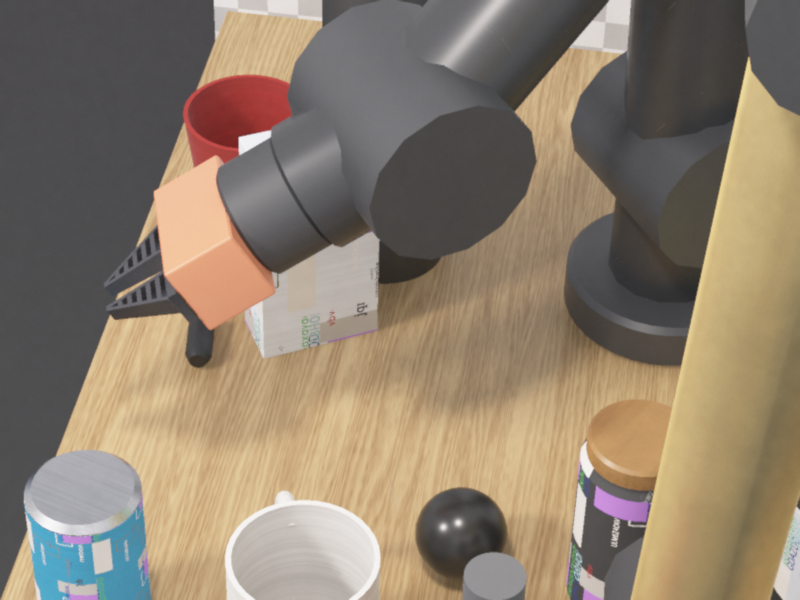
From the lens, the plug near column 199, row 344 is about 4.9 ft away.
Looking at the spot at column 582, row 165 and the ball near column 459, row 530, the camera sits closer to the ball near column 459, row 530.
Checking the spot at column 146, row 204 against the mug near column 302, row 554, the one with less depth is the mug near column 302, row 554.
